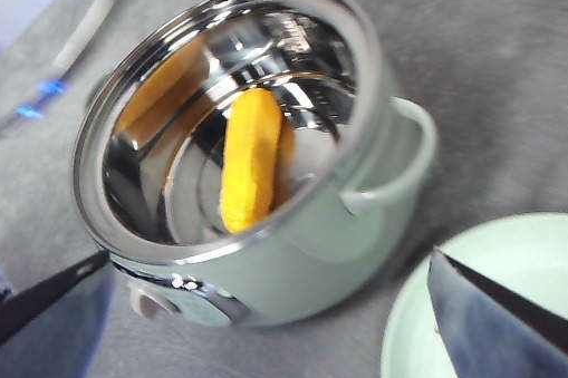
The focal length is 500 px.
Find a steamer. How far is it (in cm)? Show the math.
Pixel: (240, 167)
Edge pixels: (163, 26), (338, 301)
Apparent size = √((338 - 163)² + (301 - 26)²) = 326 px
Real size ≈ 25.6 cm
Depth = focal length · real size / apparent size = 500 · 25.6 / 326 = 39.3 cm
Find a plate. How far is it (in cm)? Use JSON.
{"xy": [532, 279], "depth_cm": 32.6}
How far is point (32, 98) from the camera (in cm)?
74.3
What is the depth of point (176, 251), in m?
0.295
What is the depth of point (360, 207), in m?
0.286
